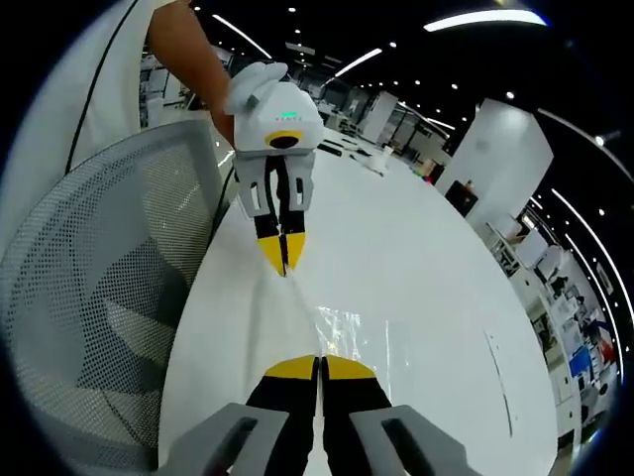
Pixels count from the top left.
Between the bag at <347, 327> and the point at <215, 372>, which is at greater depth?
Options: the point at <215, 372> | the bag at <347, 327>
the bag at <347, 327>
What's the straight distance from the bag at <347, 327> over to the point at <245, 132>?
Options: 23.9 cm | 11.5 cm
23.9 cm
please estimate depth for the point at <184, 213>
Options: 25.2 cm | 49.7 cm | 12.8 cm
25.2 cm
what is distance of the point at <470, 222> to the camera
Options: 328.8 cm | 81.0 cm | 206.1 cm | 129.2 cm
206.1 cm
Identify whichever of the point at <232, 313> and the point at <344, 209> lies farther from the camera.
Options: the point at <232, 313> | the point at <344, 209>
the point at <344, 209>
